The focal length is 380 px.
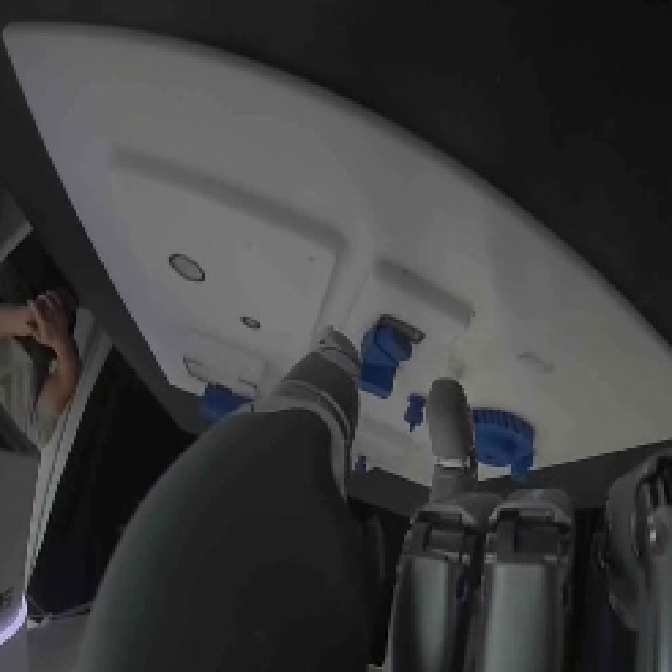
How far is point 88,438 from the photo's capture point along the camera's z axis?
1318 millimetres

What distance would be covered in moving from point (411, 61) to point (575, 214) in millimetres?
70

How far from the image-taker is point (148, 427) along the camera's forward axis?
56.30 inches

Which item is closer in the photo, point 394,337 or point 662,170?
point 662,170

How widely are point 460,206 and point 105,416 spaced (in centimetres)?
163.2

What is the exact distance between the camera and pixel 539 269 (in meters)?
0.135

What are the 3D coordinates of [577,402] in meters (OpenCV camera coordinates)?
(0.143, 0.025, 0.190)

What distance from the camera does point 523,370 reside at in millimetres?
188

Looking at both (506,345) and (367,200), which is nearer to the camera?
(367,200)

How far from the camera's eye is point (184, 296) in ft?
0.768

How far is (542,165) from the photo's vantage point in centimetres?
11.1

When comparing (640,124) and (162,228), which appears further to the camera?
(162,228)

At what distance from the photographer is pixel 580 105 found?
0.299 ft

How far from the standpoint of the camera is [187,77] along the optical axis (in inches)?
4.82

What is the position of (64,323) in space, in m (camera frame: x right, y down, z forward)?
(-0.854, -0.080, 1.028)

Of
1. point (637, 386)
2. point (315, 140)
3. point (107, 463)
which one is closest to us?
point (315, 140)

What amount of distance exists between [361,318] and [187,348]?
18.3 cm

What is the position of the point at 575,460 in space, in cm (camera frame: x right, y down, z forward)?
(20.6, 7.7, 26.9)

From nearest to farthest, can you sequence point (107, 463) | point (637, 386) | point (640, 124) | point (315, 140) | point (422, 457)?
point (640, 124) → point (315, 140) → point (637, 386) → point (422, 457) → point (107, 463)

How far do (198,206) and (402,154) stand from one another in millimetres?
91

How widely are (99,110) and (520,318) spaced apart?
200mm

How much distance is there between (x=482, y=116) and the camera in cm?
10.9

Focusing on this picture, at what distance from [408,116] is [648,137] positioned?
0.076 meters
